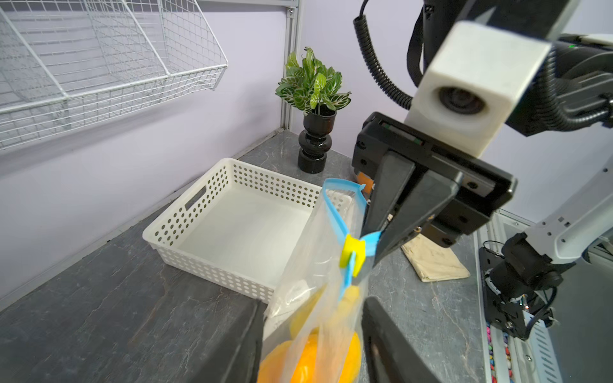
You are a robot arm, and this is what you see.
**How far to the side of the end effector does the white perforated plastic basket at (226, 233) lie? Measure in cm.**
left: 18.3

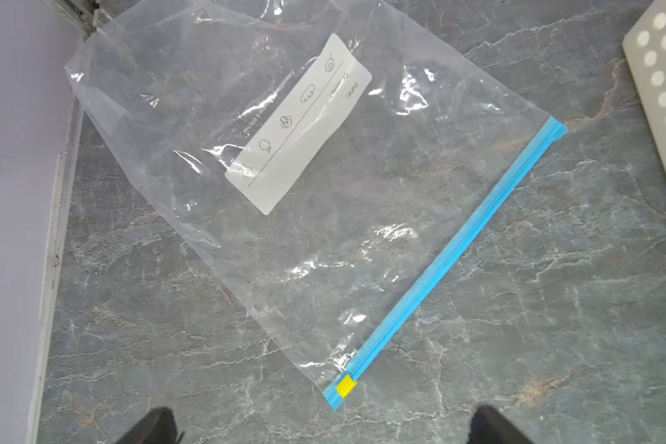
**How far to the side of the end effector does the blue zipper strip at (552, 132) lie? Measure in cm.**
right: 18.1

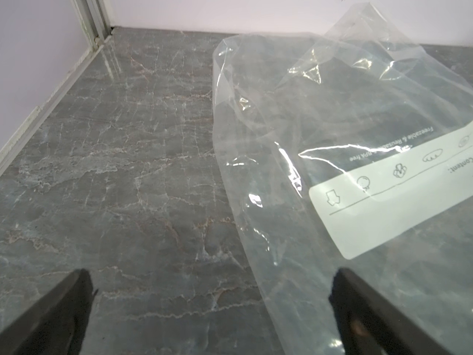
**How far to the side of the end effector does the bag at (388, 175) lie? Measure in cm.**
right: 16.2

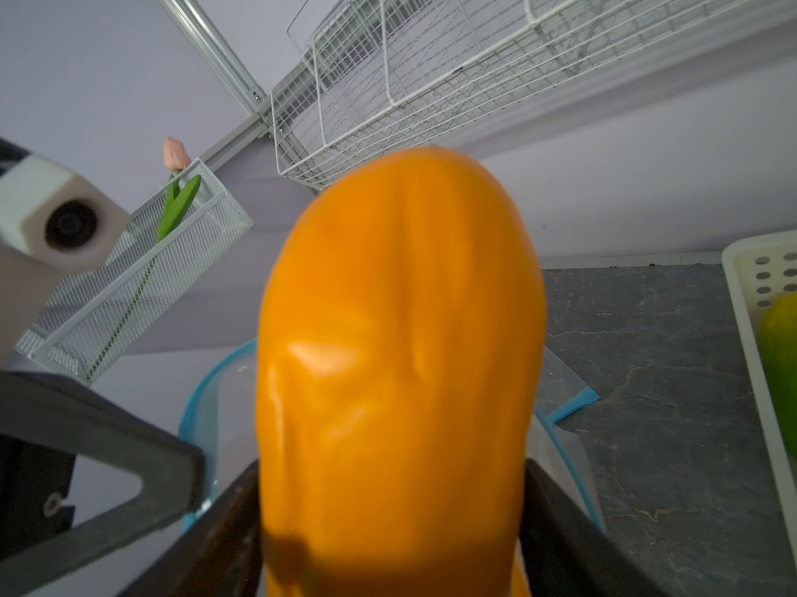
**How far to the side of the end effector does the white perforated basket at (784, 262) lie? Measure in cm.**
right: 30.6

